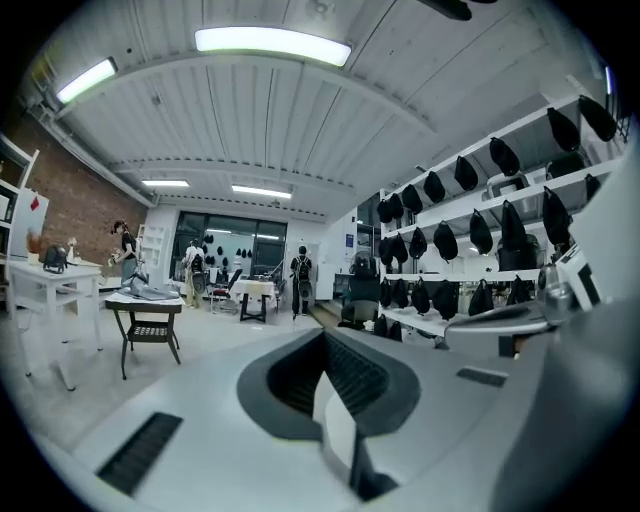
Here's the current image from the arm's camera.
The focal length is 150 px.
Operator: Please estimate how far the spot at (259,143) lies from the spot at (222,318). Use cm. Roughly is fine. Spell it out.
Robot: three hundred ten centimetres
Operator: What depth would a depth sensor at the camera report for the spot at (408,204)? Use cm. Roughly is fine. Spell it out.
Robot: one hundred sixteen centimetres
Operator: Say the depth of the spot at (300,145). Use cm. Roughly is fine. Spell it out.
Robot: two hundred five centimetres
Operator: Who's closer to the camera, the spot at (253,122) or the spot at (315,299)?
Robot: the spot at (253,122)
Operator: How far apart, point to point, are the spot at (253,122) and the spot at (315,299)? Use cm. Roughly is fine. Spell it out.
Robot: four hundred centimetres
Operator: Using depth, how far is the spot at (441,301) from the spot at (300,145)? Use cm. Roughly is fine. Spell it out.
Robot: two hundred sixty-two centimetres
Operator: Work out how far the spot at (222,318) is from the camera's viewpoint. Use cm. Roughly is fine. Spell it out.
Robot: two hundred forty-two centimetres
